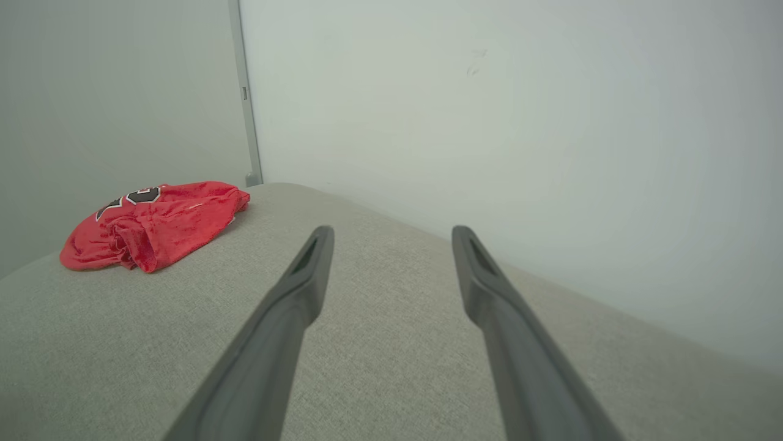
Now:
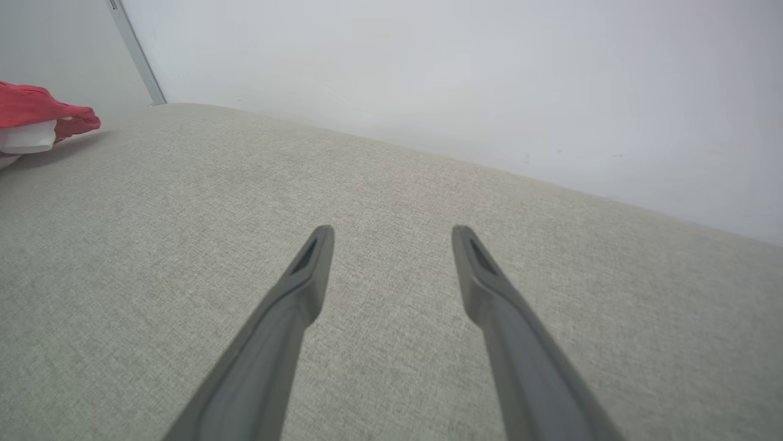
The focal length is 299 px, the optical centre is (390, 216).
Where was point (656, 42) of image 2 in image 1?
[693, 204]
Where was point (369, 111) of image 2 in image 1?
[442, 214]
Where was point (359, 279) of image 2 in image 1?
[471, 366]
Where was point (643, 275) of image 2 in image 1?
[686, 396]
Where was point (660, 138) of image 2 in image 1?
[698, 277]
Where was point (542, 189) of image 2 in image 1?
[600, 311]
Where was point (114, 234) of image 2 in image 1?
hidden
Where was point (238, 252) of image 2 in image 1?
[377, 329]
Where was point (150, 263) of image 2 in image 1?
[314, 326]
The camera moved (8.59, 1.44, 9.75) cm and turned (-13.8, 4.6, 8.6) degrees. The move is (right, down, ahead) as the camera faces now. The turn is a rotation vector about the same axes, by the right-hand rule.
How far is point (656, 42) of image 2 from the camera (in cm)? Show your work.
Match in image 1: (693, 204)
Lens distortion: too large to triangulate
Estimated depth ≈ 31.3 cm
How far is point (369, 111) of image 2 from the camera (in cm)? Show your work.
Match in image 1: (442, 214)
Lens distortion: small
With the camera's turn undone = (442, 214) rotated by (13.8, -4.6, -8.6) degrees = (412, 135)
Disparity in x = 412 - 369 = 43 px
Pixels from centre = 412 - 390 = 22 px
Depth = (focal length × move right - pixels from centre × move ahead) / disparity = (299 × 8.59 - 22 × 9.75) / 43 = (2568.41 - 214.5) / 43 = 2353.91 / 43 = 54.7 cm
